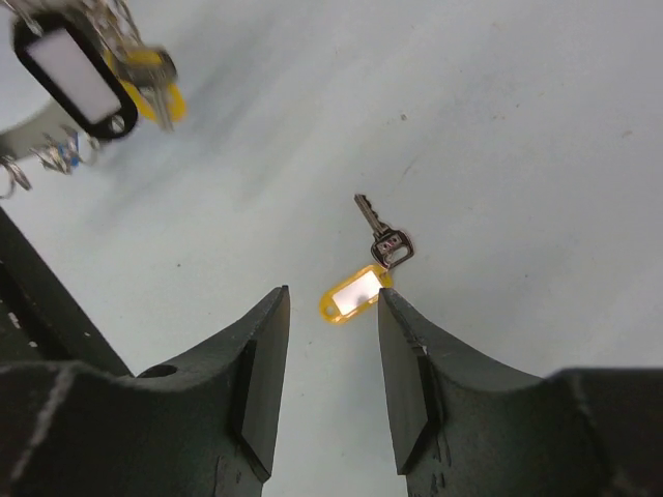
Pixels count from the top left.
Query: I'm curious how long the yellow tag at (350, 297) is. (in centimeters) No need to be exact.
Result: about 5 cm
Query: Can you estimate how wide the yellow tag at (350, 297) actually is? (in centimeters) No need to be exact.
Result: about 2 cm
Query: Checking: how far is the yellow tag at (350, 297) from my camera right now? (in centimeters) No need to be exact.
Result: about 25 cm
